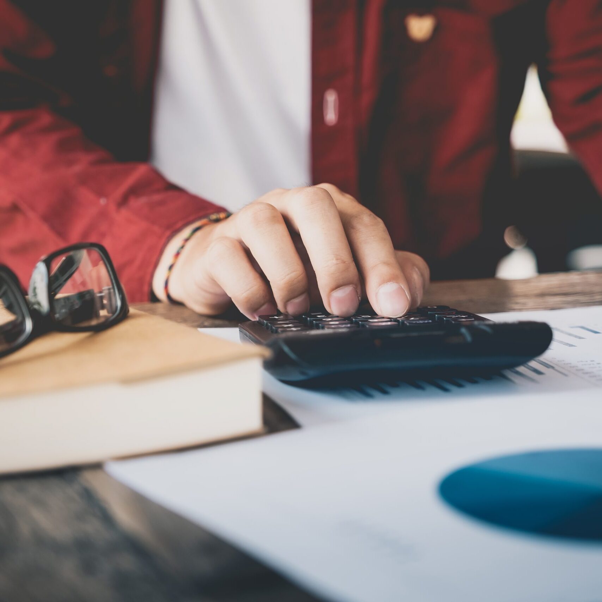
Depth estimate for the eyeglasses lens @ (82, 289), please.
0.384 m.
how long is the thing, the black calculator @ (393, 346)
0.119 m.
